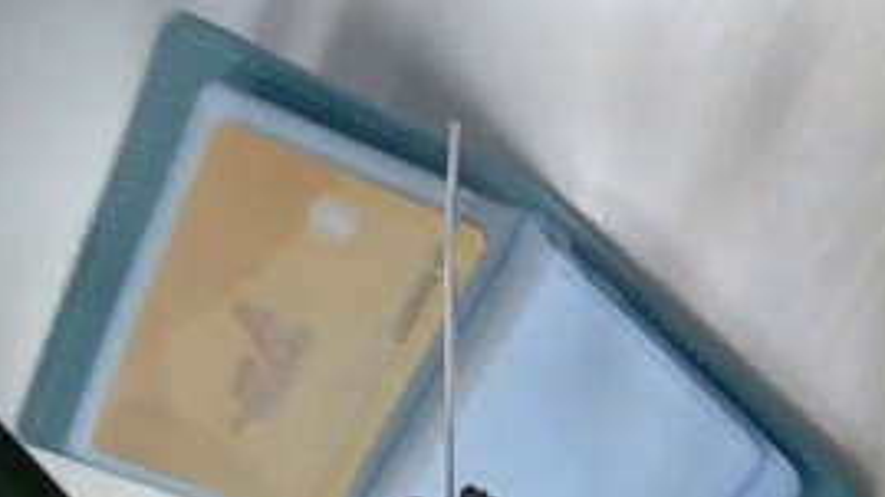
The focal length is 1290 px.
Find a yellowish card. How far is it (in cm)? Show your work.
Pixel: (294, 304)
Opposite edges: (151, 279), (408, 381)
Span in the image = sqrt((408 - 151)**2 + (381 - 279)**2) = 277 px
True span ~ 5.4 cm
Depth = focal length * true span / span in the image = 1290 * 5.4 / 277 = 25.1 cm
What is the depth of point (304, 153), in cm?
23.2
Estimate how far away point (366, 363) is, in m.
0.26
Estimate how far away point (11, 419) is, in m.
0.38
